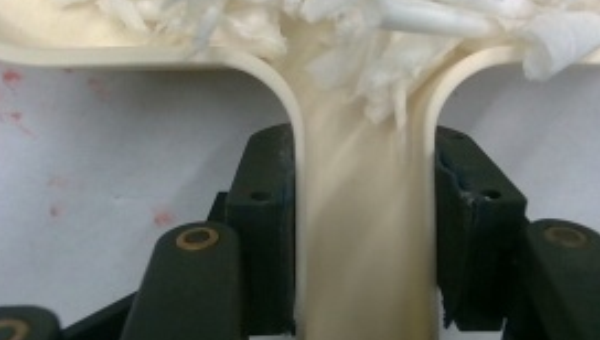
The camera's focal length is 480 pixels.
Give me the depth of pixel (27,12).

0.095 m.

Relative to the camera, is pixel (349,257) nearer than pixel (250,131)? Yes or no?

Yes.

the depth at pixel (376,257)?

0.087 m.

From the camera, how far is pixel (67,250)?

0.114 m.

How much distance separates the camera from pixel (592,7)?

0.077 m.

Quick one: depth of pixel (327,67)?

0.085 m.

